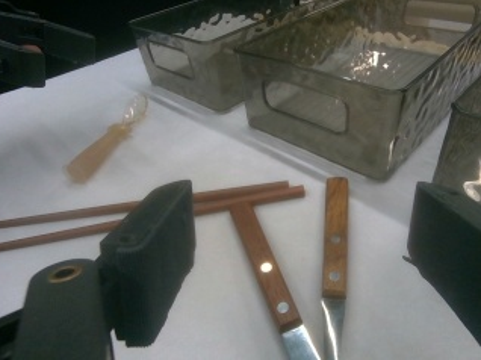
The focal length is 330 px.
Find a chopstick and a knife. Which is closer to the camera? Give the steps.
Chopstick: at (273, 195), depth ≈ 24.5 cm
Knife: at (295, 338), depth ≈ 16.6 cm
Compare the depths: 16.6 < 24.5
Closer: knife
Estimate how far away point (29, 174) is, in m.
0.302
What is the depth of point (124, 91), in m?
0.418
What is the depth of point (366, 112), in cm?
22.0
